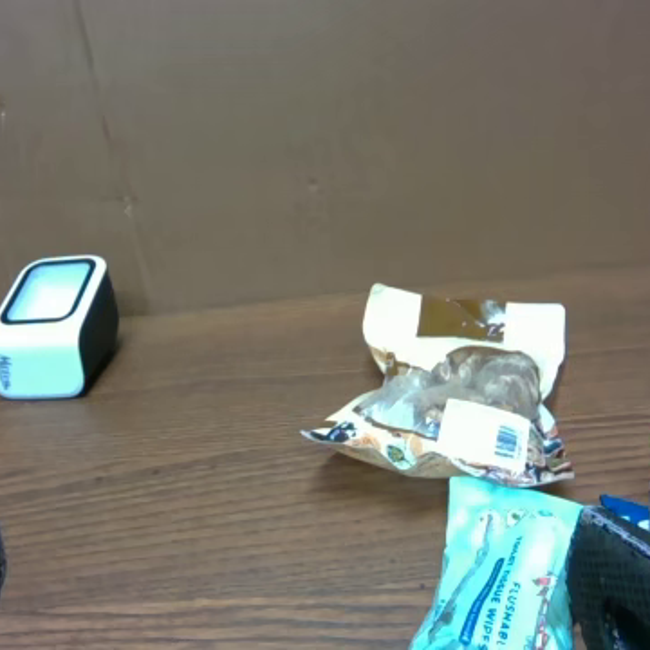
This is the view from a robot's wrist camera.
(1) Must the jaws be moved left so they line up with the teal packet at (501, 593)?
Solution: nope
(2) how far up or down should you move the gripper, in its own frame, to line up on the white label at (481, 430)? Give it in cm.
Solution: The gripper's vertical error to the white label at (481, 430), expressed in its own frame, is 13.1 cm down.
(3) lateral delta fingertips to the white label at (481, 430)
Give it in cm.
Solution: 11.7 cm to the right, approximately.
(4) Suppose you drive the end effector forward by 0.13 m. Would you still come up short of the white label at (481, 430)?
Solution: yep
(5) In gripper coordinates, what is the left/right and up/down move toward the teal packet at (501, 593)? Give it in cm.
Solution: Go 9.2 cm to the right and 13.5 cm down.
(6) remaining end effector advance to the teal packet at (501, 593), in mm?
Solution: About 105 mm, forward only.
